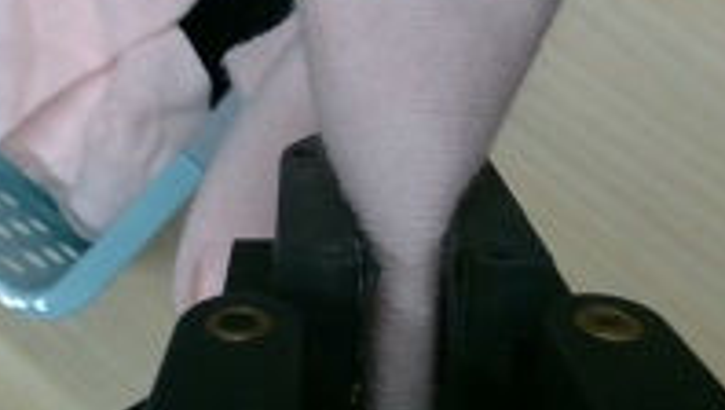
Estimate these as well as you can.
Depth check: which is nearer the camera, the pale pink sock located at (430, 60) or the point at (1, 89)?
The pale pink sock located at (430, 60)

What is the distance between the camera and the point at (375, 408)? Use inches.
About 3.6 in

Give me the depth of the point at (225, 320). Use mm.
About 74 mm

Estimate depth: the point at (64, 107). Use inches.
About 10.8 in

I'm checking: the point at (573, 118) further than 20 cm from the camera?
Yes

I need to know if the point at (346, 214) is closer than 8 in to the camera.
Yes

